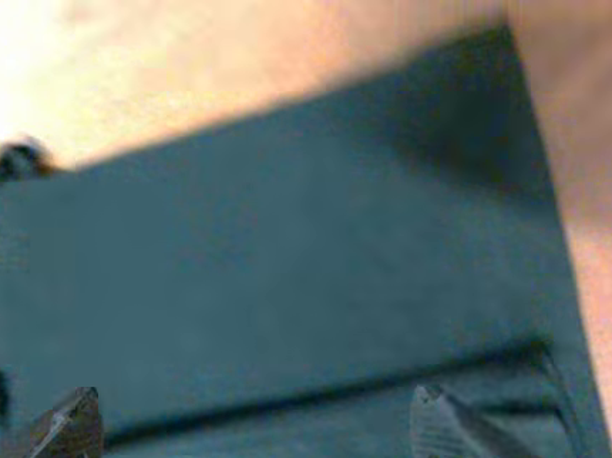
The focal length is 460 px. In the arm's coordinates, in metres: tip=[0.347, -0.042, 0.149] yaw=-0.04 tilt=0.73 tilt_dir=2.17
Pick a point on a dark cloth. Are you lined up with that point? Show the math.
Dark cloth: pixel (303, 262)
Where the gripper would land if lowered vertically: (402, 362)
Error right in the picture ≈ -0.052 m
Error up in the picture ≈ 0.054 m
Picture right, in the arm's axes = (cos(yaw), sin(yaw)) = (cos(-0.04), sin(-0.04)) = (0.999, -0.040)
Picture up, in the arm's axes = (-sin(yaw), cos(yaw)) = (0.040, 0.999)
Move = error right × picture right + error up × picture up = -0.052 × (0.999, -0.040) + 0.054 × (0.040, 0.999) = (-0.050, 0.056) m
Goal = tip + move = (0.347, -0.042) + (-0.050, 0.056) = (0.297, 0.014) m
Distance to move = √((-0.050)² + 0.056²) = 0.075 m
Lined up (within 0.02 m)? 0.075 ≥ 0.02, so no
